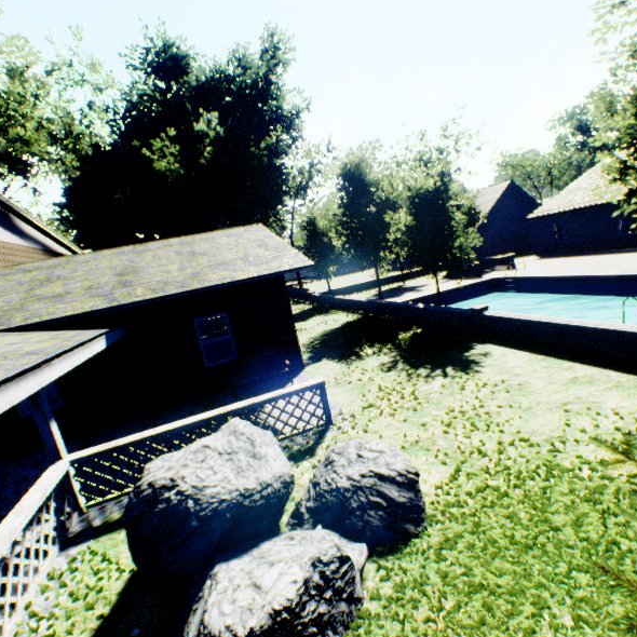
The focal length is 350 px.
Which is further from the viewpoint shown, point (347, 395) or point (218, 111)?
point (218, 111)

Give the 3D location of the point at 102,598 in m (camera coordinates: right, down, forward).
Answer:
(-2.73, 3.54, 4.34)

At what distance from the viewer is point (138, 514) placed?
4.14 m

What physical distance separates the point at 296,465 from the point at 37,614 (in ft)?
12.4

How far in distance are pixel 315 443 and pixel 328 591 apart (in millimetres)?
3586

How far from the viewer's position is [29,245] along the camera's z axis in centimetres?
1711

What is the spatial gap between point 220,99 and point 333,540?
55498mm

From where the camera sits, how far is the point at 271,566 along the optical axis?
359 cm

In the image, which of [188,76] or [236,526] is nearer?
[236,526]

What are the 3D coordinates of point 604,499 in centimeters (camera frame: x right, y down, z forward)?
(351, 223, 414)

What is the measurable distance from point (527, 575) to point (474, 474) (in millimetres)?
1669

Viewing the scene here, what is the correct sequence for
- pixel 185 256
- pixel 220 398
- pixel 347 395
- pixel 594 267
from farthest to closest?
pixel 594 267 → pixel 185 256 → pixel 220 398 → pixel 347 395

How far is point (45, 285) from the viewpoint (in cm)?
1087

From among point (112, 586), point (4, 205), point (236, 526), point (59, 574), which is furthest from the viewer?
point (4, 205)

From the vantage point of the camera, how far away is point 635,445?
2.32m

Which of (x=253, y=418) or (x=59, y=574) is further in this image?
(x=253, y=418)

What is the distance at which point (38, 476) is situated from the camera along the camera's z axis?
8.11 meters

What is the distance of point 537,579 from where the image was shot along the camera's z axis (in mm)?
3371

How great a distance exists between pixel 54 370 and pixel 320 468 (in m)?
4.44

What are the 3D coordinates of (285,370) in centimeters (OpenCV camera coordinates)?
(-100, 162, 1061)

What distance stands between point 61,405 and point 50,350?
18.1 feet

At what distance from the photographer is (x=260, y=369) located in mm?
10900

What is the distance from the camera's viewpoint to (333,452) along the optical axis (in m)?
5.65
